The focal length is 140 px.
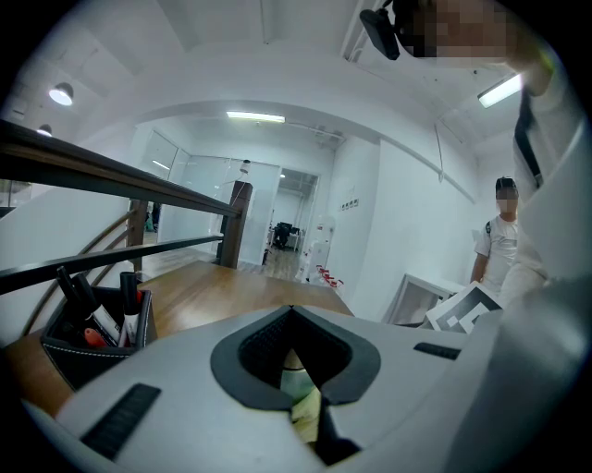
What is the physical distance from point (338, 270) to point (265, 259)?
232.1 centimetres

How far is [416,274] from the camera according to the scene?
1.369m

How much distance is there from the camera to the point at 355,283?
4.493 ft

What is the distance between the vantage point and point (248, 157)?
3027 millimetres

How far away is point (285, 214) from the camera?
4639 millimetres

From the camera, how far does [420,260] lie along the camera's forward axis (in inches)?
53.70

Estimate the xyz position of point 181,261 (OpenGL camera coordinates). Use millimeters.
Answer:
(-2133, -473, -2196)

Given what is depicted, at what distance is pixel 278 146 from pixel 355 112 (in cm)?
232.9

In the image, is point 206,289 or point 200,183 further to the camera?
point 200,183

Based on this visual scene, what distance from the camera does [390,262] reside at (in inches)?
52.51

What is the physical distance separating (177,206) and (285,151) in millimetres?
3305

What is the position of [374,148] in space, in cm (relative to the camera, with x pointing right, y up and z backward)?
(96.7, 108.6, -140.1)

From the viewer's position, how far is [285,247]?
4.998 m

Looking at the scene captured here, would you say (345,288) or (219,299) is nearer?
(219,299)

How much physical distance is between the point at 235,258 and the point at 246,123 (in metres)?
3.616

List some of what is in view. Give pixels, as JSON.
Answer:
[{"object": "bottle", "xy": [294, 381]}]

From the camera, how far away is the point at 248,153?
118.69 inches
